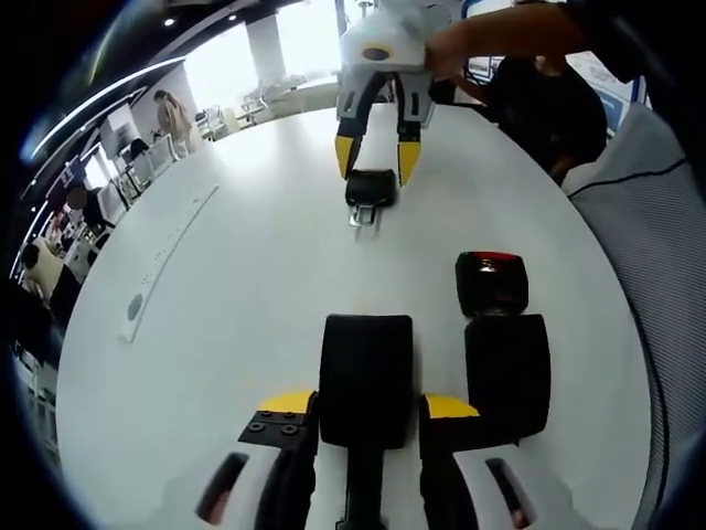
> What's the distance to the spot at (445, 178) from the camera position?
25.6 centimeters
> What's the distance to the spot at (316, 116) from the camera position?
51.8 centimeters
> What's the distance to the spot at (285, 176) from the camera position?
29.9 centimeters
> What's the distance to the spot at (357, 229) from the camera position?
21.2 centimeters
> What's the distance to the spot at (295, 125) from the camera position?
49.0 centimeters
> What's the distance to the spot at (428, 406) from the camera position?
8.7 centimeters
